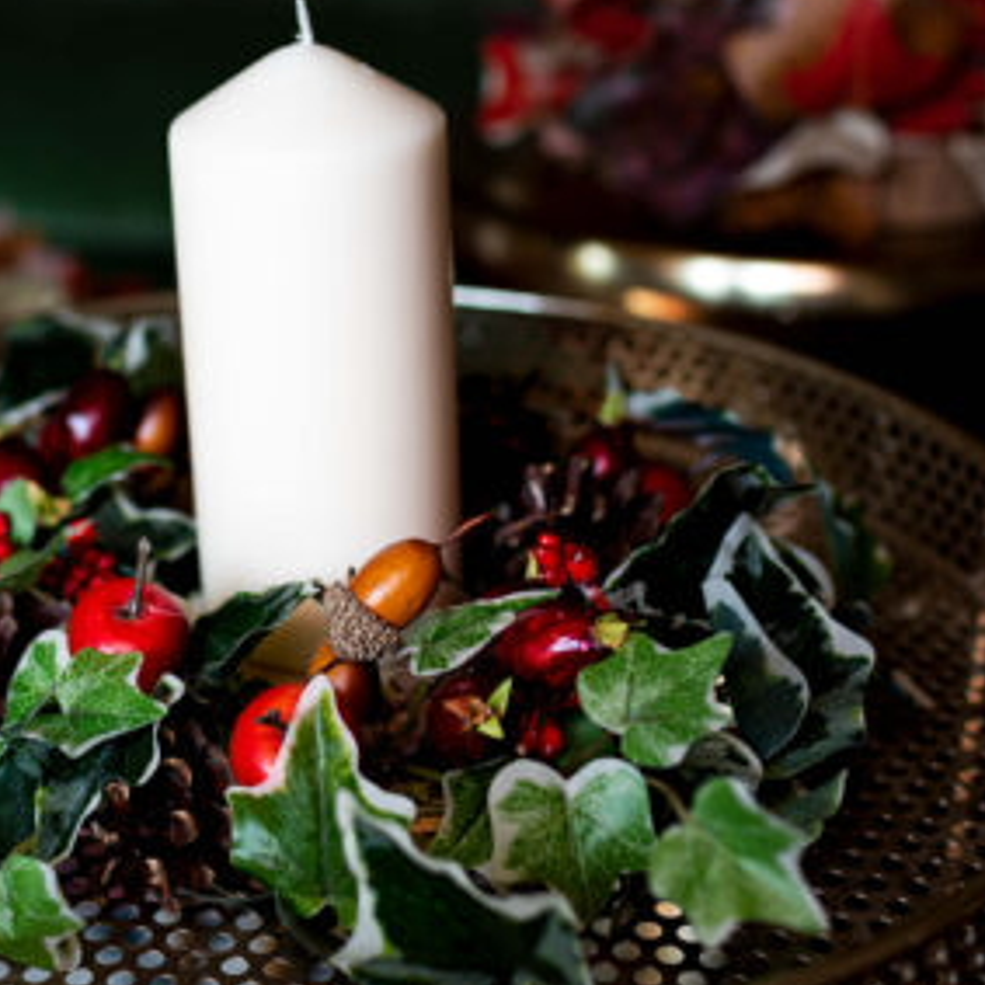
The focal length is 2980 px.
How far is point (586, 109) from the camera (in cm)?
129.1
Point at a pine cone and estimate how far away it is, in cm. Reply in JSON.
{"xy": [161, 826], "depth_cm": 72.5}
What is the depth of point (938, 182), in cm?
121.5
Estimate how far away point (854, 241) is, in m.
1.218
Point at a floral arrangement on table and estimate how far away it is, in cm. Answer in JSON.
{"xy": [342, 757], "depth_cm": 68.5}
